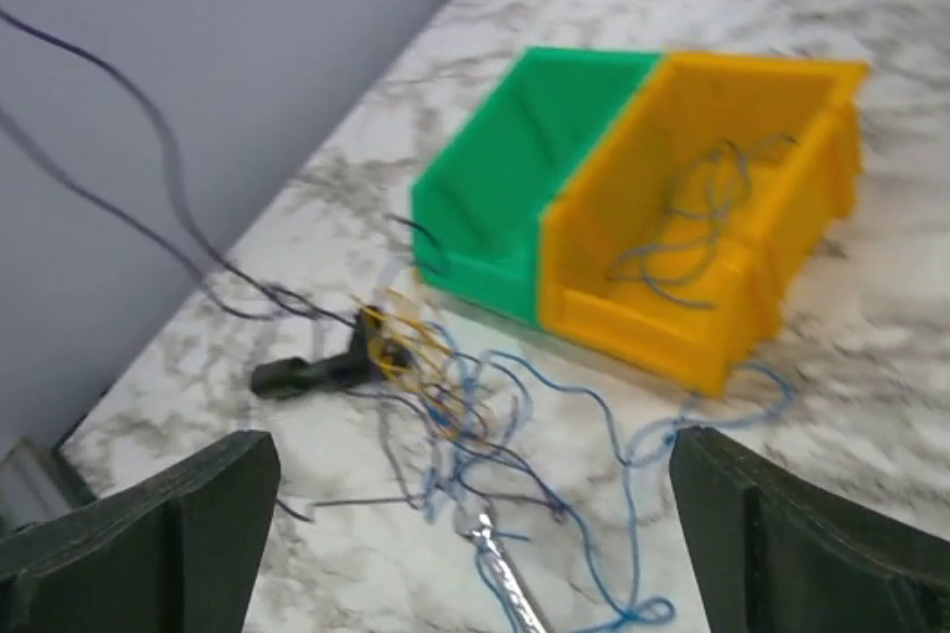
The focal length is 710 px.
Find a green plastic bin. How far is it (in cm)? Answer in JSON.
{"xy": [483, 196], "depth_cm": 50.7}
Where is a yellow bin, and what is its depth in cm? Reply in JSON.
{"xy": [787, 110], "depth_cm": 39.3}
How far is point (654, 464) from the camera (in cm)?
37.0
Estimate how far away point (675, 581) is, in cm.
33.1
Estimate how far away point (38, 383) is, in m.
0.674
